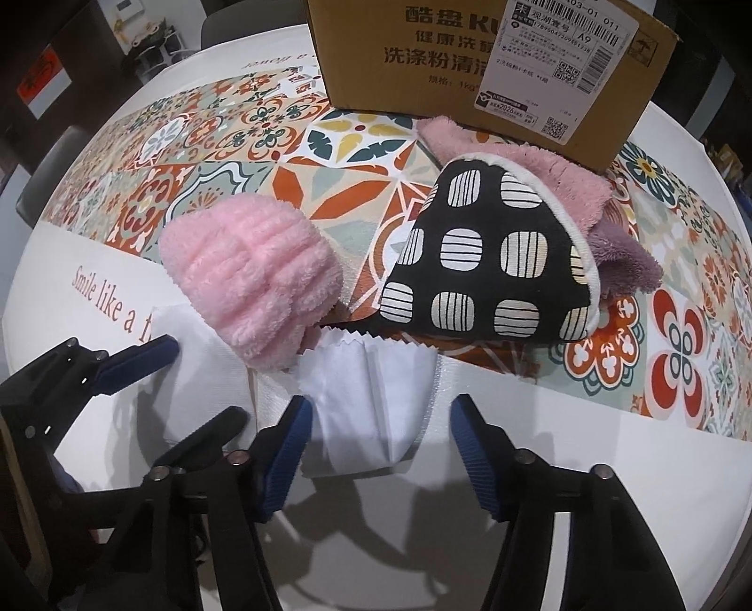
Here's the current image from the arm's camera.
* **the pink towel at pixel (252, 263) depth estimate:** 8.3 cm
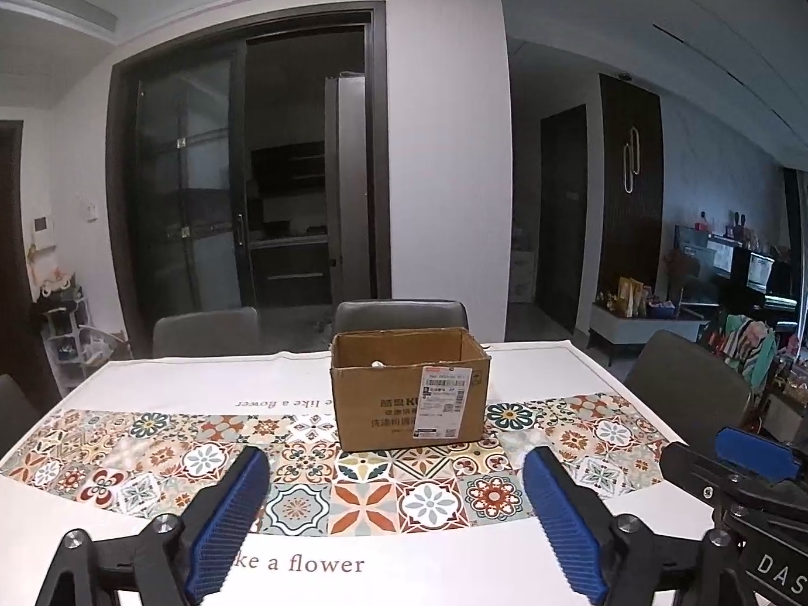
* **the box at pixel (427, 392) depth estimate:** 52.0 cm
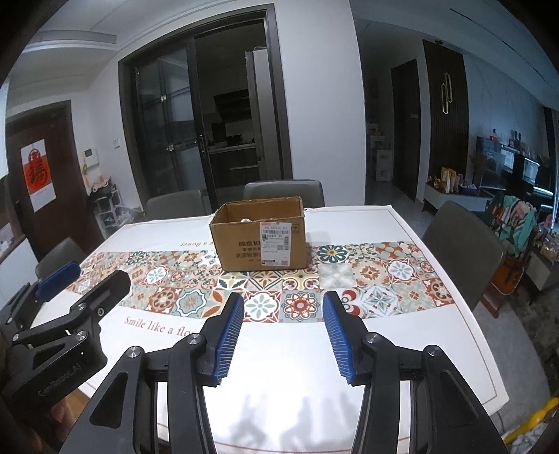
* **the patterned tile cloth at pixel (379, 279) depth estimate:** 49.3 cm
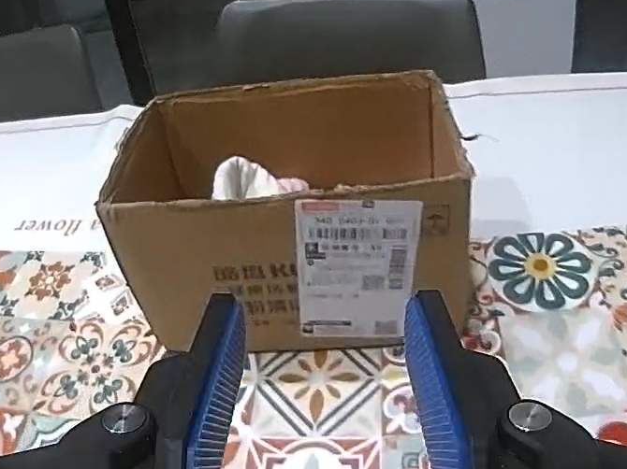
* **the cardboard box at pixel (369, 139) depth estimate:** 46.9 cm
